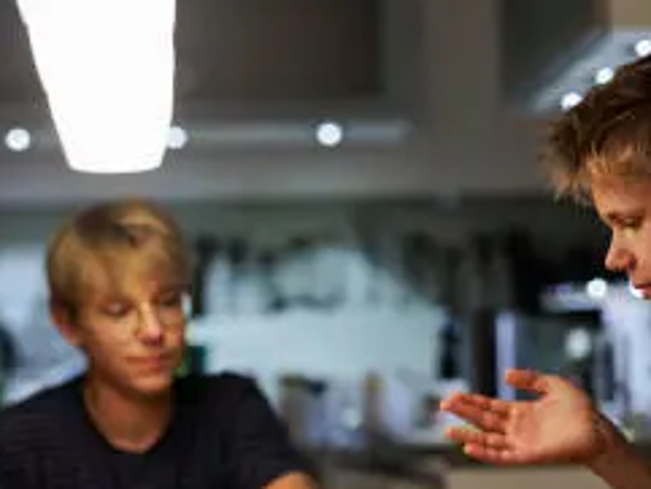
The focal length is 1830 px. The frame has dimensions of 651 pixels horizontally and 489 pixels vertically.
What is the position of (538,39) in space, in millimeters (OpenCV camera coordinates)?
(498, -479, 4366)

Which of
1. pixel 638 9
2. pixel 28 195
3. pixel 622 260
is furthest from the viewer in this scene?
pixel 28 195

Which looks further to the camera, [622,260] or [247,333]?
[247,333]

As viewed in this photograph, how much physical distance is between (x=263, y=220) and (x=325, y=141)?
34cm

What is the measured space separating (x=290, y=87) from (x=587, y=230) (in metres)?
0.96

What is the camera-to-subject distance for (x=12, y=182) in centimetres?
458

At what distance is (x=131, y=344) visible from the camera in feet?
8.40

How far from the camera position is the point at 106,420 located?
265 centimetres

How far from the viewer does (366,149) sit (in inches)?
184

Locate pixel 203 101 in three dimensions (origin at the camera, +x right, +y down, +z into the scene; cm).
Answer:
(-29, -34, 438)

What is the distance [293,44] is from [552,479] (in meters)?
1.27

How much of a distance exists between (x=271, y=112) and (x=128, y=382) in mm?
1870

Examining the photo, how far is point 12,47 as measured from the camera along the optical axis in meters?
4.45

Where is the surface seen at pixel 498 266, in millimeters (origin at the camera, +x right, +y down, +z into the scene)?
(448, 57, 4801)

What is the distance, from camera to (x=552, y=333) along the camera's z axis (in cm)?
471

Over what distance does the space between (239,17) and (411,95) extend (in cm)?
48

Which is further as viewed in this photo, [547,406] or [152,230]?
[152,230]

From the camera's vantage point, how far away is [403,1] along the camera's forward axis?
15.2 feet

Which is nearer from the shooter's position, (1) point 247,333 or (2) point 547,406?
(2) point 547,406

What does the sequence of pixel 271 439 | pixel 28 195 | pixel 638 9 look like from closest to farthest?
pixel 271 439 → pixel 638 9 → pixel 28 195

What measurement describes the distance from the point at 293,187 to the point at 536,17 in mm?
754

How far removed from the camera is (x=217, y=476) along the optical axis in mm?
2597

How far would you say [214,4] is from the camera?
4481 millimetres
